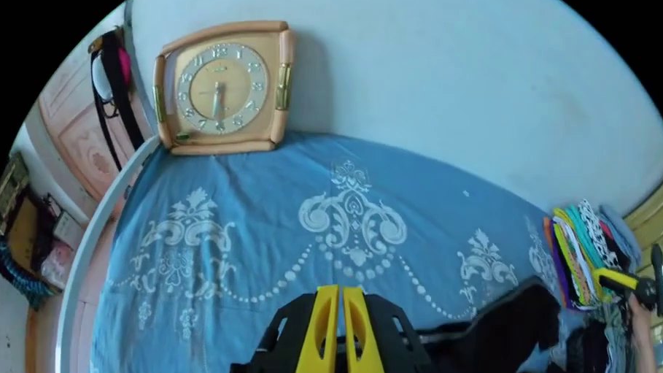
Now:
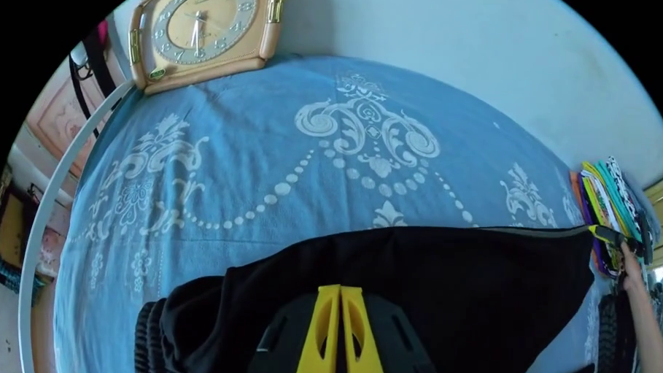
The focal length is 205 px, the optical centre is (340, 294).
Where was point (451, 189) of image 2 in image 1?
[411, 269]
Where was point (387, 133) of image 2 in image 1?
[366, 225]
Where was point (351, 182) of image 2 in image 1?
[336, 271]
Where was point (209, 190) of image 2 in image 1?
[239, 272]
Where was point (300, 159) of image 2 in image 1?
[302, 252]
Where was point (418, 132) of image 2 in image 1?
[391, 220]
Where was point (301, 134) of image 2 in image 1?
[303, 229]
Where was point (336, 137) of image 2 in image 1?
[328, 232]
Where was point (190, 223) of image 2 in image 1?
[226, 295]
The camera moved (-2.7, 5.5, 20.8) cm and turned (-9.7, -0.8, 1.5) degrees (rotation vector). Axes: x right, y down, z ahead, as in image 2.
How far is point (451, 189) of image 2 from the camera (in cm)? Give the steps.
In image 1: (411, 269)
Lens distortion: too large to triangulate
Depth by eye ≈ 40.7 cm
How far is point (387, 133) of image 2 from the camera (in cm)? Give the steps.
In image 1: (366, 225)
Lens distortion: too large to triangulate
Depth by eye ≈ 40.5 cm
